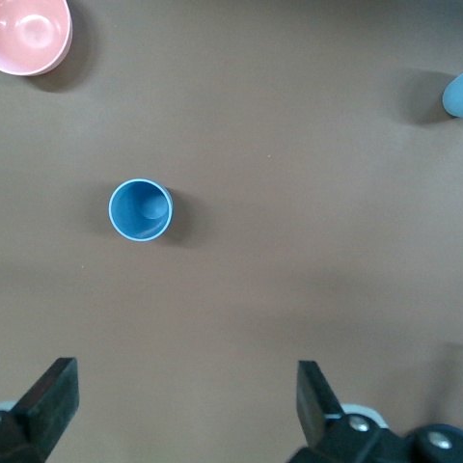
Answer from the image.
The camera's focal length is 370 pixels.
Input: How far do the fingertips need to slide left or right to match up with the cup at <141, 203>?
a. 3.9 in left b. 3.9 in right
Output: a
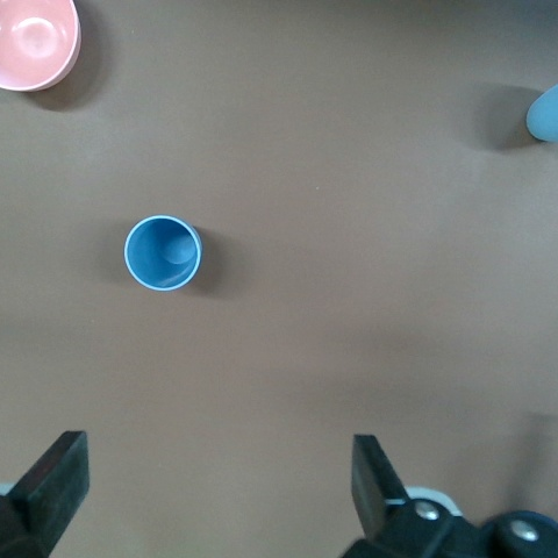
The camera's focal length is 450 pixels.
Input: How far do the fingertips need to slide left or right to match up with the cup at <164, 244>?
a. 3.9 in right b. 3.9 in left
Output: b
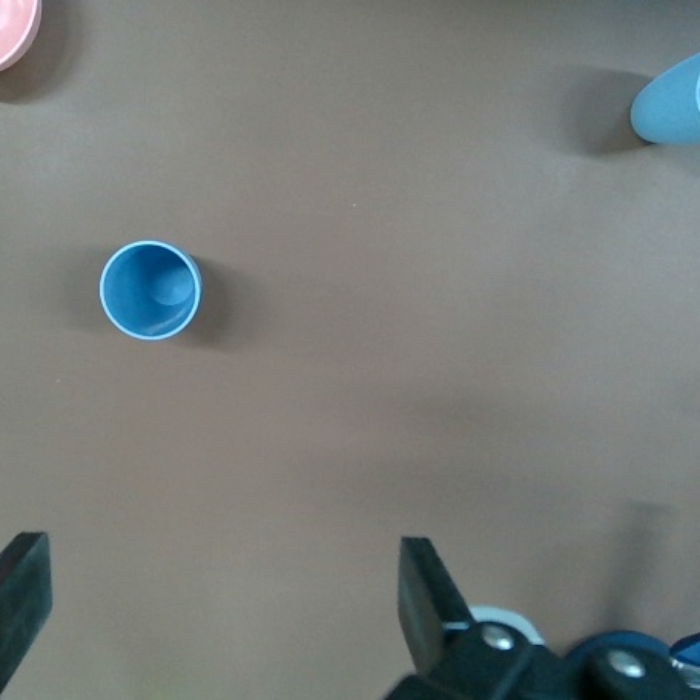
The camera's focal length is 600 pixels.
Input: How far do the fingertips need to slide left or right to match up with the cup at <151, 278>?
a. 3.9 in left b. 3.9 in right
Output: a
